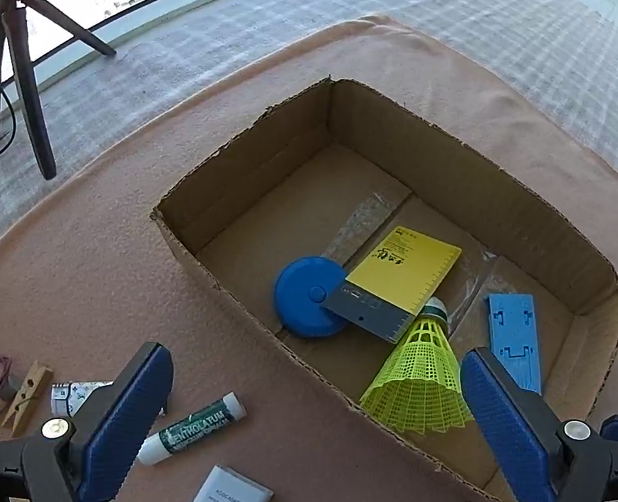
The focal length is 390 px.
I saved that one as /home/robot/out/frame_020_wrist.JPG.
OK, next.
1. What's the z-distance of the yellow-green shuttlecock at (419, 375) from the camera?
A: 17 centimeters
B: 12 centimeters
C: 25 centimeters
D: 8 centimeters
A: 17 centimeters
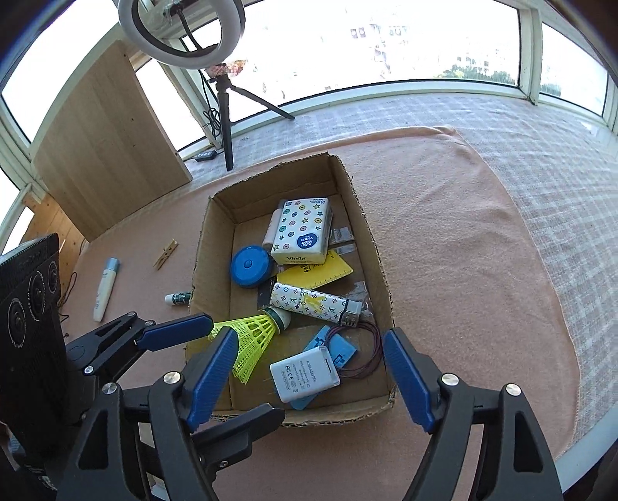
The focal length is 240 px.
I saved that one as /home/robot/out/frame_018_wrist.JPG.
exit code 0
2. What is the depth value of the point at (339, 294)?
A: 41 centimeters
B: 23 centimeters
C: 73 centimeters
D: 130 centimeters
B: 23 centimeters
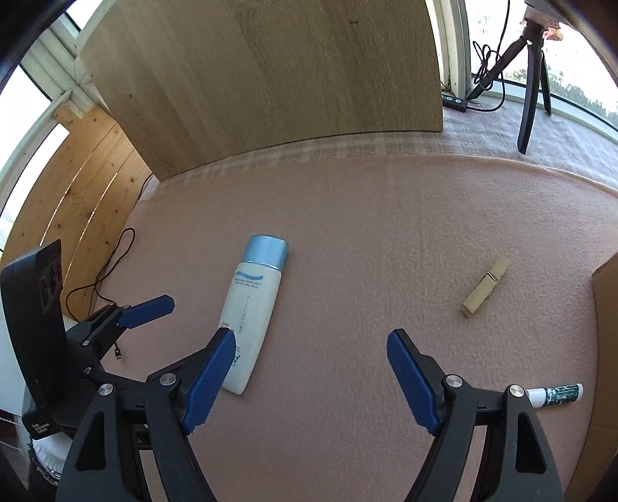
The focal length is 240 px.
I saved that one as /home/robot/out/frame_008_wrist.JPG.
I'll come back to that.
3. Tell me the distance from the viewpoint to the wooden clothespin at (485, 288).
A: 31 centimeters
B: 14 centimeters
B: 14 centimeters
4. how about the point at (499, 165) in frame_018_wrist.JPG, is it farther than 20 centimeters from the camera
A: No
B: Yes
B: Yes
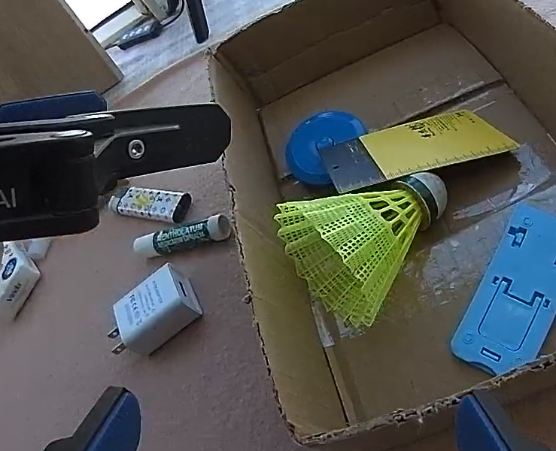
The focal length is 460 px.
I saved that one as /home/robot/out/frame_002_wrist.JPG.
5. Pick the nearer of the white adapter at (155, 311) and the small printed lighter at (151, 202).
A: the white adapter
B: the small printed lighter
A: the white adapter
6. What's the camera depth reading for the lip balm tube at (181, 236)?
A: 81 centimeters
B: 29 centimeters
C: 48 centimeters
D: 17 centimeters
B: 29 centimeters
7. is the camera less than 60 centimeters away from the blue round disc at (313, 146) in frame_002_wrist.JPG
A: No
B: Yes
B: Yes
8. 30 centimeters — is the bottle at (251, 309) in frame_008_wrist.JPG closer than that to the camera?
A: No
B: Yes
B: Yes
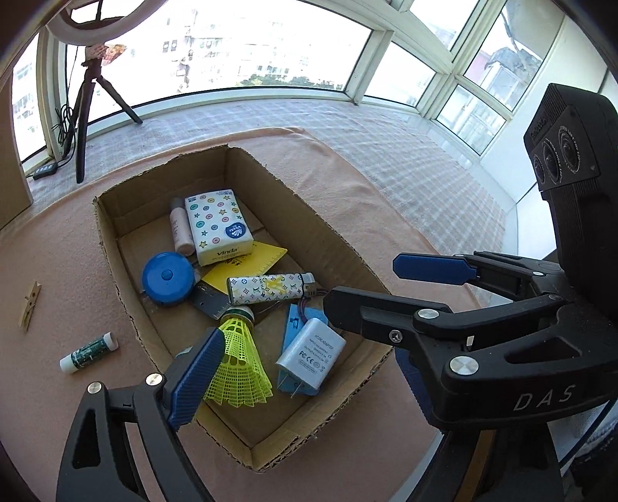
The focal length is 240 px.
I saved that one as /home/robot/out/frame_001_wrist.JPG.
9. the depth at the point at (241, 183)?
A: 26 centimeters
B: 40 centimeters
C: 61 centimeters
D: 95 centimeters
A: 26 centimeters
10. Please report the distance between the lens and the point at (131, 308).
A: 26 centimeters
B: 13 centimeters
B: 13 centimeters
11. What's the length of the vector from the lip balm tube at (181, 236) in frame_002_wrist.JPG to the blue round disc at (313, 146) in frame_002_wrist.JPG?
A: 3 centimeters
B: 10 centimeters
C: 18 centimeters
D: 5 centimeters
B: 10 centimeters
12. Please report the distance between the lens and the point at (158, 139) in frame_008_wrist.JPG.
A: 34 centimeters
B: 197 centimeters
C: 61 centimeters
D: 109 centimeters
A: 34 centimeters
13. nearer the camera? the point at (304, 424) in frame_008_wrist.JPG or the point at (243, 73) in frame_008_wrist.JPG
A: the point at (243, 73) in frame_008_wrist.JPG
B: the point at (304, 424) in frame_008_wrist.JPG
B: the point at (304, 424) in frame_008_wrist.JPG
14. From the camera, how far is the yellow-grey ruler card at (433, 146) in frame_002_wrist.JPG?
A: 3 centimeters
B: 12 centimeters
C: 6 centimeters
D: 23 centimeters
D: 23 centimeters
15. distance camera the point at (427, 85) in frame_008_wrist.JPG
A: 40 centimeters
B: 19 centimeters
B: 19 centimeters
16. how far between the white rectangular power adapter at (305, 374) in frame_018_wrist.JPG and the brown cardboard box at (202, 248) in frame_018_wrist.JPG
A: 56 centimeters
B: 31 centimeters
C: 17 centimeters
C: 17 centimeters
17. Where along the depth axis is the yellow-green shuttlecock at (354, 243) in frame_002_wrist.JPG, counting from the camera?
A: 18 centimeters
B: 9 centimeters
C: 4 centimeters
A: 18 centimeters
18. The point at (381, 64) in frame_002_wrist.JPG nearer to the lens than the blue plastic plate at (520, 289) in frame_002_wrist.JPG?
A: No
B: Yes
A: No
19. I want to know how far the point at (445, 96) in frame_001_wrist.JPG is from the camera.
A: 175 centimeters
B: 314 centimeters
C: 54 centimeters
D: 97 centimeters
D: 97 centimeters
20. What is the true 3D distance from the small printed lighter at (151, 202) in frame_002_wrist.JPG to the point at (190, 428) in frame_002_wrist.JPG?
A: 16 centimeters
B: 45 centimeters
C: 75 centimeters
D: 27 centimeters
A: 16 centimeters
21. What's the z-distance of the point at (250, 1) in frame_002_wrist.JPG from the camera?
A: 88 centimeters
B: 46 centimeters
B: 46 centimeters
